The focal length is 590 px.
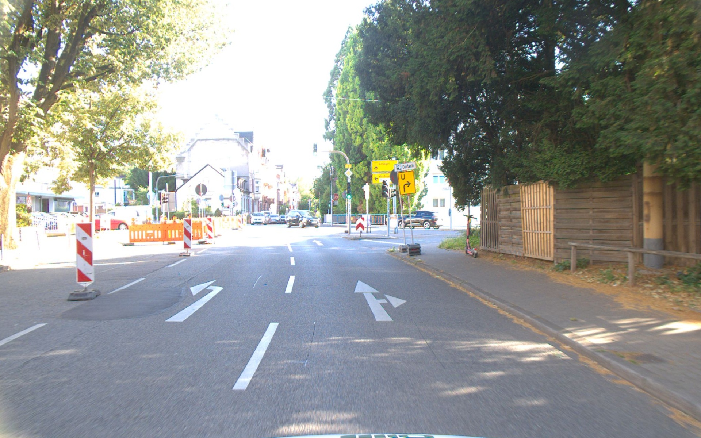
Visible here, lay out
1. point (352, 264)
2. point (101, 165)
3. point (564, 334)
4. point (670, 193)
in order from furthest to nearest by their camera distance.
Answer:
point (101, 165), point (352, 264), point (670, 193), point (564, 334)

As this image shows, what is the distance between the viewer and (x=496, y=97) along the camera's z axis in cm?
1777

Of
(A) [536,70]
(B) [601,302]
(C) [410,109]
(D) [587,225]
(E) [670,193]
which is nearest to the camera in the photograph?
(B) [601,302]

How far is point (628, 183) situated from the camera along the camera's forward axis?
12010 mm

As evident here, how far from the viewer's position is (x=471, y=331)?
7.24 metres

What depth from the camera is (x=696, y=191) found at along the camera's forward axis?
11.0 m

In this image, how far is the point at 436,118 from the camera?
15137 mm

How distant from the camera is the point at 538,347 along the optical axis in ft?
21.3

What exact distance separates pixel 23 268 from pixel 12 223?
19.4ft

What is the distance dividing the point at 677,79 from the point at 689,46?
0.45 meters

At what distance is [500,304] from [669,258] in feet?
14.2

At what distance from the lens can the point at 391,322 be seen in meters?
7.78

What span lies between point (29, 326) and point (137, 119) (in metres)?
26.7

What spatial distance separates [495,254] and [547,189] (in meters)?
2.94

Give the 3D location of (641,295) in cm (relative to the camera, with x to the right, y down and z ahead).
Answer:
(421, 112, 869)

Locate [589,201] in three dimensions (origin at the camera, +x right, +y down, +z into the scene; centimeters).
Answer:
(503, -28, 1269)

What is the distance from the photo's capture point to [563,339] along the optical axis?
22.5ft

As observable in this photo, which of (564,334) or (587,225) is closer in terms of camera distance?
(564,334)

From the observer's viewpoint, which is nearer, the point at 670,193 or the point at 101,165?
the point at 670,193

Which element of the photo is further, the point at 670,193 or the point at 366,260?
the point at 366,260

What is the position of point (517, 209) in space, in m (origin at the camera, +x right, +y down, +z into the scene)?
(4.26, -0.14, 15.61)

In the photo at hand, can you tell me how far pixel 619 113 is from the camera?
386 inches

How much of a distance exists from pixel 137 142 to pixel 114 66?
365 inches
